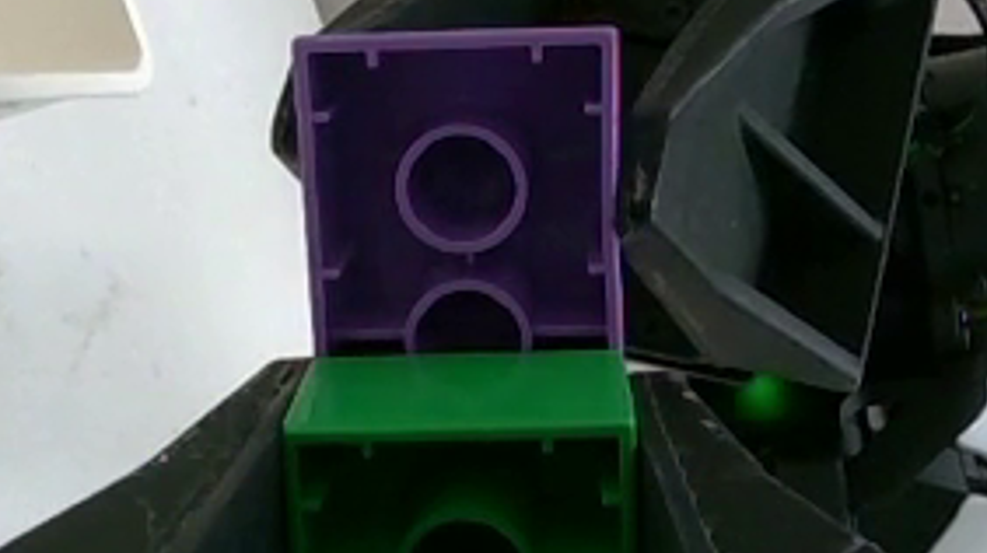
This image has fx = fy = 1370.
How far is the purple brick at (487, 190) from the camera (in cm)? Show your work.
True span ≈ 3.2 cm
Opposite edges: (304, 194), (612, 188)
Span in pixels = √((612 − 304)² + (194 − 188)²) = 308 px
Distance = focal length × true span / span in pixels = 1370 × 3.2 / 308 = 14.2 cm
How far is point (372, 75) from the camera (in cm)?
14.0
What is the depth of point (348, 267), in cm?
14.5
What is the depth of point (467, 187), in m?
0.145
